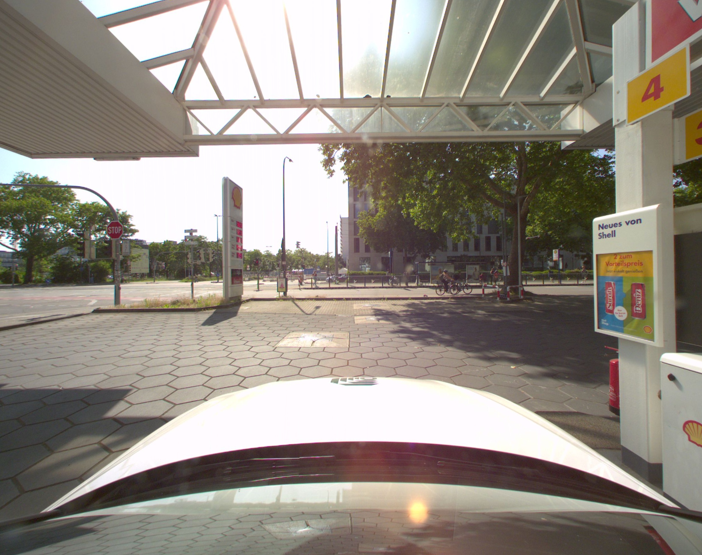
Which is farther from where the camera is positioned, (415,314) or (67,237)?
(67,237)

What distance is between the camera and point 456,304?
12541 millimetres

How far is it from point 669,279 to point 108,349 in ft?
26.6

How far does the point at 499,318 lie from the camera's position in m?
9.14

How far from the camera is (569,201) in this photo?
21388mm

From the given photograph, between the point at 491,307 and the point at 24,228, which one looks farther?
the point at 24,228

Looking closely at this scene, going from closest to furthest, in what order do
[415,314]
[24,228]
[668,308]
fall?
[668,308] → [415,314] → [24,228]

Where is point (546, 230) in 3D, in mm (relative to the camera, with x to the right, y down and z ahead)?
(32709, -7730, 47188)

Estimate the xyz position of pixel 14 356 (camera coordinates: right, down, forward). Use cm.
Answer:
(-647, 149, 546)

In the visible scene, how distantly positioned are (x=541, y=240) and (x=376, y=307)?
166 feet

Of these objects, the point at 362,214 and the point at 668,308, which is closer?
the point at 668,308

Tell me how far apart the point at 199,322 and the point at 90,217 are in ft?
202

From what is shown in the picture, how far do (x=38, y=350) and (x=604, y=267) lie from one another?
9374 mm

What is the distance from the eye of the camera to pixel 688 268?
1841mm

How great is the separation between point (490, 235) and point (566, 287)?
134ft

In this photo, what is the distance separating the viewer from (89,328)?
8250mm

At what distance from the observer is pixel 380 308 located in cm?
1191

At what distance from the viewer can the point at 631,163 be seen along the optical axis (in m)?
1.93

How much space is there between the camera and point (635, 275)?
1.88 metres

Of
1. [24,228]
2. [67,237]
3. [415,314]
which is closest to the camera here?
[415,314]

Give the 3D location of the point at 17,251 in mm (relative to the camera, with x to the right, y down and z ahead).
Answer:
(-55731, -4374, 46983)

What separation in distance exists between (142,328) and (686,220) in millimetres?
10290

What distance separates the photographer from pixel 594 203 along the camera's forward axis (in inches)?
730
